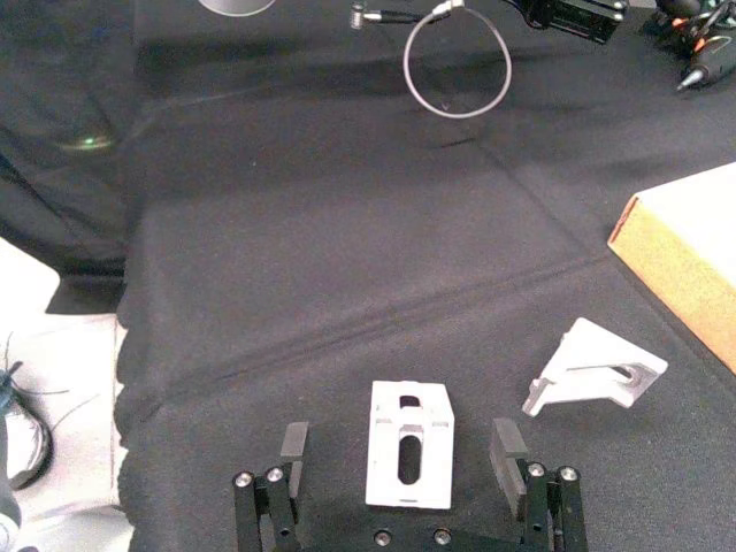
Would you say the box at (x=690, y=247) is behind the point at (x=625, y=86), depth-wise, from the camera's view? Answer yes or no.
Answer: no
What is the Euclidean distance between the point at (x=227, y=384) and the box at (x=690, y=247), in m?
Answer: distance from the point at (x=227, y=384) to the box at (x=690, y=247) is roughly 0.243 metres
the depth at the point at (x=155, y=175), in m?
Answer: The z-distance from the camera to the point at (x=155, y=175) is 0.321 metres.
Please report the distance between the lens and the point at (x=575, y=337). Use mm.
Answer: Relative to the camera, the point at (x=575, y=337) sits at a depth of 200 millimetres.
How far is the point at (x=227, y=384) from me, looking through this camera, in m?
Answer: In camera coordinates, the point at (x=227, y=384) has a depth of 0.223 metres.
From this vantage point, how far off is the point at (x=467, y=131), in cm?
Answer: From the lens, the point at (x=467, y=131) is about 35.7 centimetres away.
